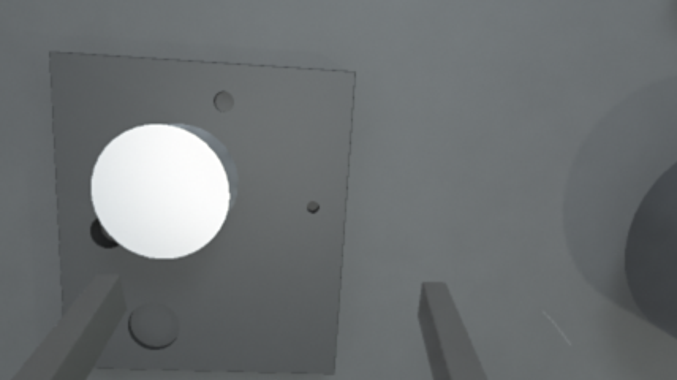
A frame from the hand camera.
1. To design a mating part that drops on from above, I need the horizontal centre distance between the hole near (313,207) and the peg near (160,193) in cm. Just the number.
6.2
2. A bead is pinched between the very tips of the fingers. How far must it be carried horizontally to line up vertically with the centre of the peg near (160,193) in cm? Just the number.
4.9
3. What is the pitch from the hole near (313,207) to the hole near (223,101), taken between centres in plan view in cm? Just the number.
6.2
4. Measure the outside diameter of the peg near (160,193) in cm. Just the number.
5.2
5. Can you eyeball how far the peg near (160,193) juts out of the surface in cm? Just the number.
3.7
